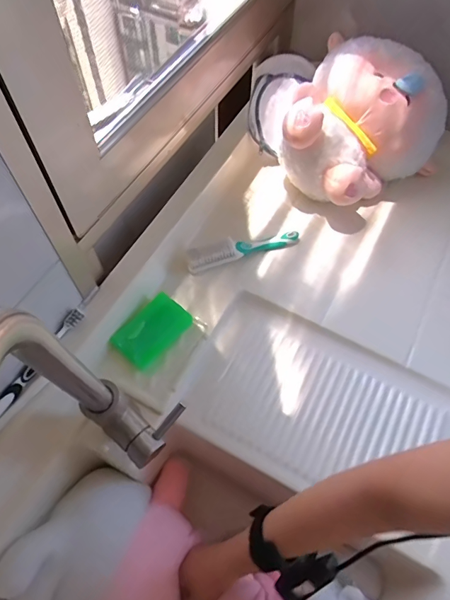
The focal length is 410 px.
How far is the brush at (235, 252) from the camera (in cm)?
66.2
